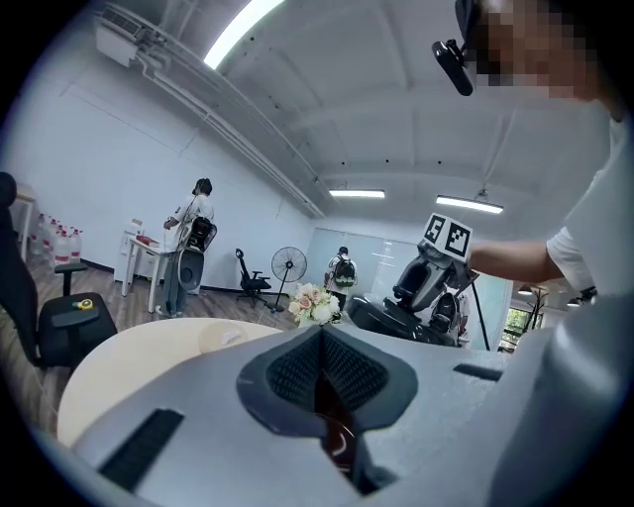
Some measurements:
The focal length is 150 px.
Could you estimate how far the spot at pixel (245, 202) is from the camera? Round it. 300 cm
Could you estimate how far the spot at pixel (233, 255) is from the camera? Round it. 298 cm
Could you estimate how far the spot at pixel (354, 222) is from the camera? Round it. 418 cm
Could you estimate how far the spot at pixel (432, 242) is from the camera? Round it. 24 cm
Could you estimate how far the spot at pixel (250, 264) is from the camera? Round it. 334 cm
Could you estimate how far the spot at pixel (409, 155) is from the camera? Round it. 247 cm
